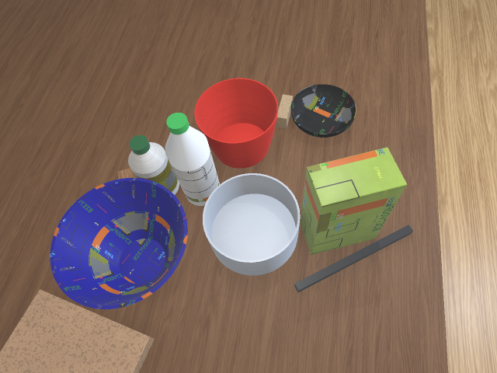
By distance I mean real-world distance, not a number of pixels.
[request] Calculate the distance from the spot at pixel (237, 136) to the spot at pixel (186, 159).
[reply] 21.9 centimeters
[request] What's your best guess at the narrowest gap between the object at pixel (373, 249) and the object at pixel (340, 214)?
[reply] 0.8 centimeters
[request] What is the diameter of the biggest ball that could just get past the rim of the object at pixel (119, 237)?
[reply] 19.6 centimeters
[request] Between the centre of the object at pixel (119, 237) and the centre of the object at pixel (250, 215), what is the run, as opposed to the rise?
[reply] 19.9 centimeters
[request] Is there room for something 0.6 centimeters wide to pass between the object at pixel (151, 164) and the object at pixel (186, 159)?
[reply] yes
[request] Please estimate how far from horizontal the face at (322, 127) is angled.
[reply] 0 degrees
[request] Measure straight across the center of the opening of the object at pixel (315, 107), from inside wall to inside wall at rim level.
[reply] 12.5 centimeters
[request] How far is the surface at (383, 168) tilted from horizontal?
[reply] 0 degrees
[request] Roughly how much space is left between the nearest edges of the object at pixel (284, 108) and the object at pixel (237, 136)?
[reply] 1.8 centimeters
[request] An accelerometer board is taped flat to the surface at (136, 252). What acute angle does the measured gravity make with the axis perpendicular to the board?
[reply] 0 degrees
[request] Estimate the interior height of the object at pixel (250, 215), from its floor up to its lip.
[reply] 6.7 centimeters
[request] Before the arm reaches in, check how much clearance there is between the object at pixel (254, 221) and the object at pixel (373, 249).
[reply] 3.9 centimeters
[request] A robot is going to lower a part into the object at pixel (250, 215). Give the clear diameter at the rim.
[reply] 15.0 centimeters
